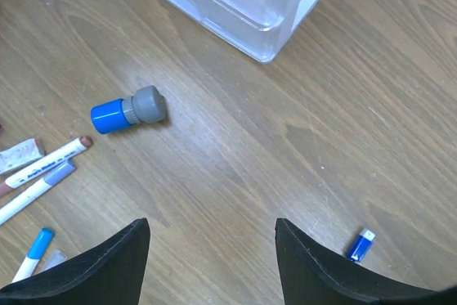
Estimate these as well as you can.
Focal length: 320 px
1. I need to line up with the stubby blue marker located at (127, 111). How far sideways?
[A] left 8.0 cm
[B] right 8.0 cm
[A]
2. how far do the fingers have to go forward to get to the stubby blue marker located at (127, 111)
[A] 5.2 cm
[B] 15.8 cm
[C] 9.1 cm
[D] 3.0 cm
[B]
